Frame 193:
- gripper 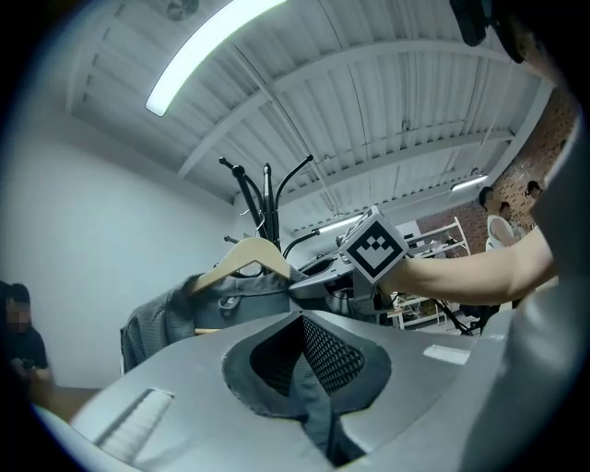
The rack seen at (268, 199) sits 397 mm from the camera.
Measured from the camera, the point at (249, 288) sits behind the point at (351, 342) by 158 mm.
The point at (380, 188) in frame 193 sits 2367 mm from the camera.
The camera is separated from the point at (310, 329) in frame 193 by 92 mm.
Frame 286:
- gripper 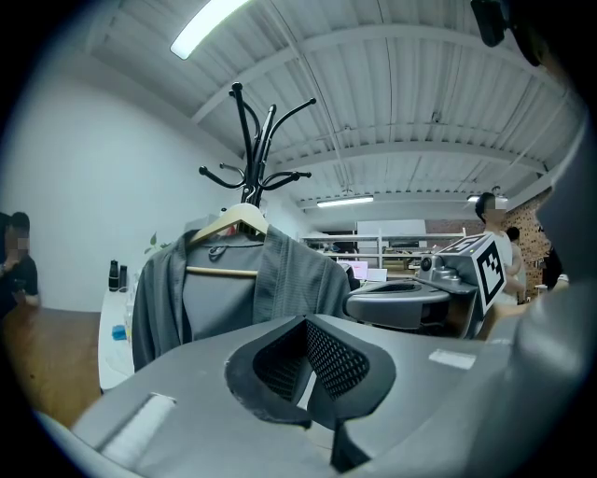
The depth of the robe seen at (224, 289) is 220 mm.
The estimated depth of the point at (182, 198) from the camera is 1195 mm.
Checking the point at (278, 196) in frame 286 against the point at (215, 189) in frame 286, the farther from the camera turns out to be the point at (278, 196) in frame 286.
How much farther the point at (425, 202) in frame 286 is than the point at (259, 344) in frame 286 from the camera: 2521 mm.
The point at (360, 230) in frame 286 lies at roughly 3846 mm from the camera.
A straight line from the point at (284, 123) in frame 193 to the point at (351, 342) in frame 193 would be 1690 mm long.
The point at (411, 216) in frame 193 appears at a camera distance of 2822 mm.
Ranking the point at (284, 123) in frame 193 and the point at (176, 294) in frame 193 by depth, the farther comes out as the point at (284, 123) in frame 193.
